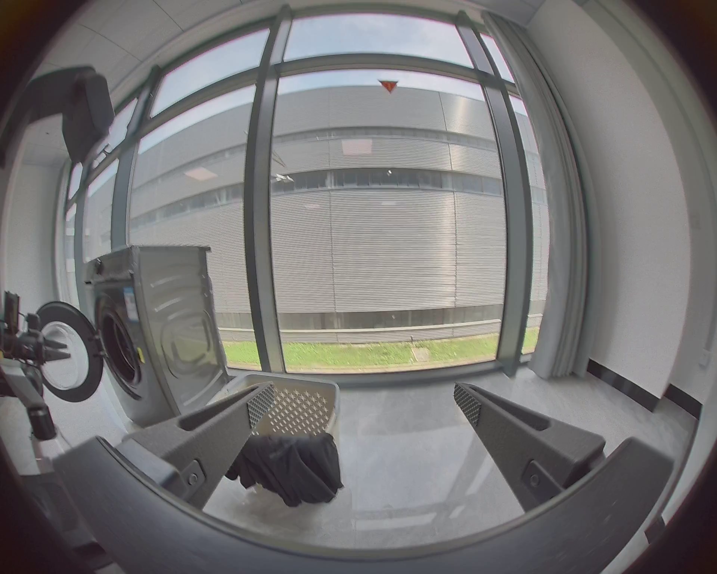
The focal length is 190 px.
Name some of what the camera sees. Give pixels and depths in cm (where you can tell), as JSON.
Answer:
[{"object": "black garment", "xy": [288, 467]}, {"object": "beige laundry basket", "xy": [300, 407], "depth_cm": 62.0}, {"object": "grey washing machine", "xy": [161, 321]}]

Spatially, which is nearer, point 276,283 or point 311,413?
point 311,413

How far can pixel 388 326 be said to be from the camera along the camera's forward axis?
1089 millimetres

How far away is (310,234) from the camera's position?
1.00 m

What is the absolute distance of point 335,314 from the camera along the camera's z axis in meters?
1.08

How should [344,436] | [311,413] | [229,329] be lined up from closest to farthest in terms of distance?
[311,413] < [344,436] < [229,329]

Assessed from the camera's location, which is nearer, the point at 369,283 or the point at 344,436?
the point at 344,436

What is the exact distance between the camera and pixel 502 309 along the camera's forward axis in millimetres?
1082

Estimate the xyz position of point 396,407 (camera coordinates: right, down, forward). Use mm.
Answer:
(196, 622, 886)

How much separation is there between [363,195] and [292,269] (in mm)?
555

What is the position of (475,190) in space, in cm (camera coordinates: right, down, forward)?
(68.5, -56.1, 96.0)

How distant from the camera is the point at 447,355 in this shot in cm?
113.1

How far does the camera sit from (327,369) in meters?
1.14

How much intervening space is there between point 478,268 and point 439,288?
0.28m

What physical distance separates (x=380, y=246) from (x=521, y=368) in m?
1.27

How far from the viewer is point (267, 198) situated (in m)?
0.95

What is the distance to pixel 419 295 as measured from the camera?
41.81 inches

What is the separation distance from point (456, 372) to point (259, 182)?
5.139 feet
